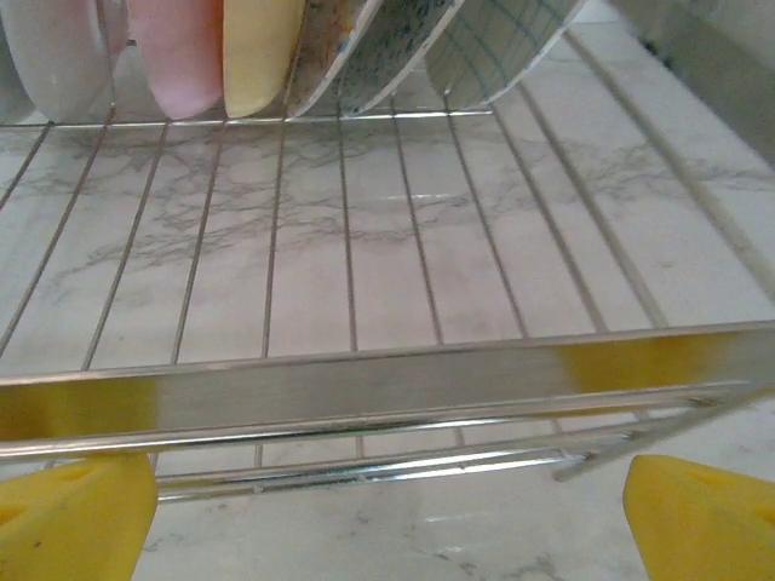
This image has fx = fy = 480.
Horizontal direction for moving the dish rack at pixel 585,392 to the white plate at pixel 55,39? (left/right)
left

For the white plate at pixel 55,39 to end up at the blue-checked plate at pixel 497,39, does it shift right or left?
right

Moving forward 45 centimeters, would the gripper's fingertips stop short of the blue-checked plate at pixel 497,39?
no

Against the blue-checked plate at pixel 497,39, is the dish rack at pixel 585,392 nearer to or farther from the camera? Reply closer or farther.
closer

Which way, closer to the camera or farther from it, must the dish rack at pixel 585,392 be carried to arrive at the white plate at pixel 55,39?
farther

